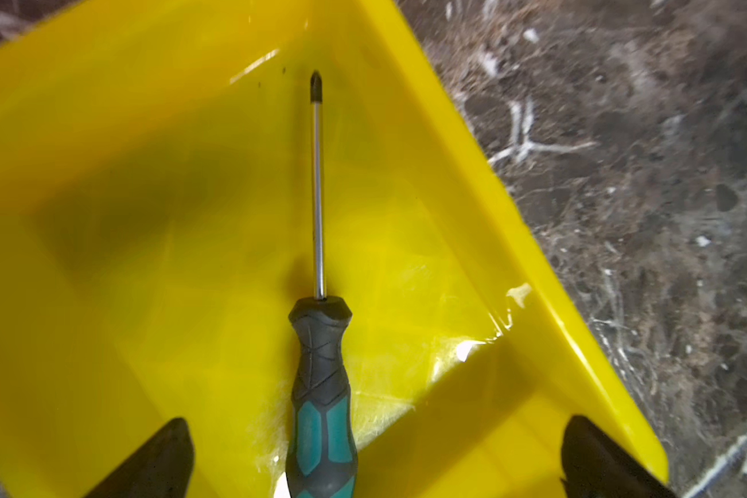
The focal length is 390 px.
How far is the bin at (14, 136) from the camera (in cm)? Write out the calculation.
Physical size ≈ 17.2 cm
Edge pixels: (1, 481), (499, 182)
Size in pixels = √((499 - 1)² + (481 - 182)²) = 581 px
Distance = focal length · physical size / size in pixels = 390 · 17.2 / 581 = 11.5 cm
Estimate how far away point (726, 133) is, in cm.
24.3
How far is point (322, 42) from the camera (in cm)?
19.5
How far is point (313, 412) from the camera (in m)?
0.160
